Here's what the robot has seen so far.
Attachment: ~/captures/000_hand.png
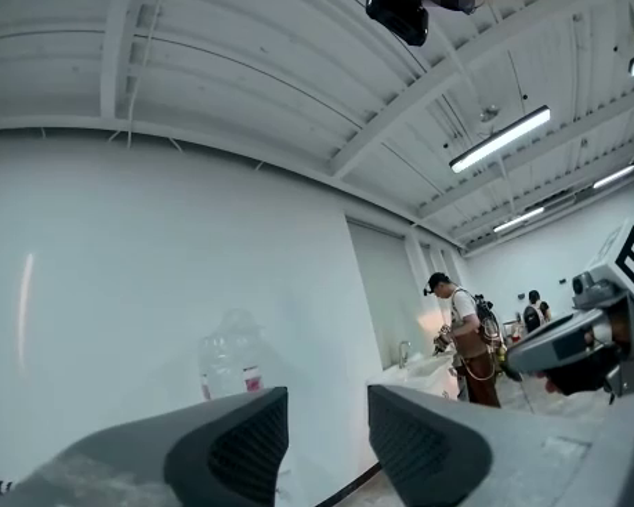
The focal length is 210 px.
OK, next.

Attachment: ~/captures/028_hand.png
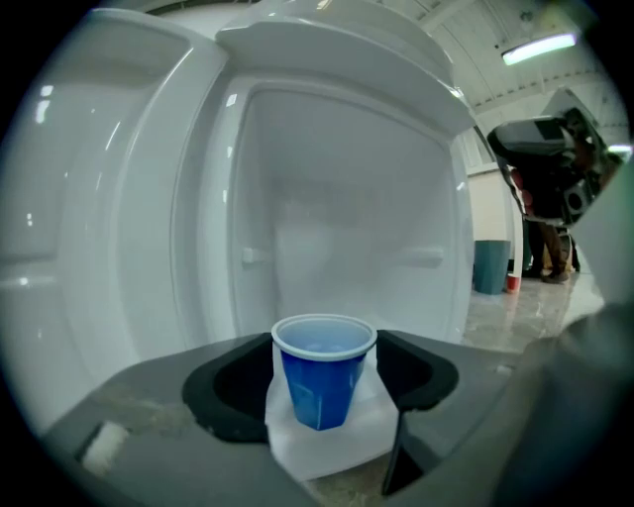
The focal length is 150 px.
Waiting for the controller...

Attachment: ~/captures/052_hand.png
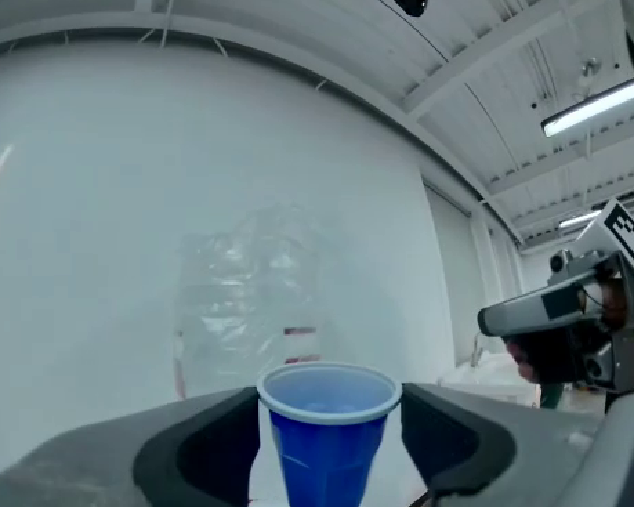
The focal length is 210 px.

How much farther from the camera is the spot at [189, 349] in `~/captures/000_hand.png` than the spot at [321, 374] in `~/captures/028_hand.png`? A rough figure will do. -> 0.8 meters
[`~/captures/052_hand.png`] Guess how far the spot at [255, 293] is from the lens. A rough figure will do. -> 0.3 meters
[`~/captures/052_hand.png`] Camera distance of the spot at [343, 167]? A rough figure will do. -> 1.1 meters
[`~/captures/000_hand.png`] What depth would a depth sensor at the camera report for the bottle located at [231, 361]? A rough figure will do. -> 0.7 meters
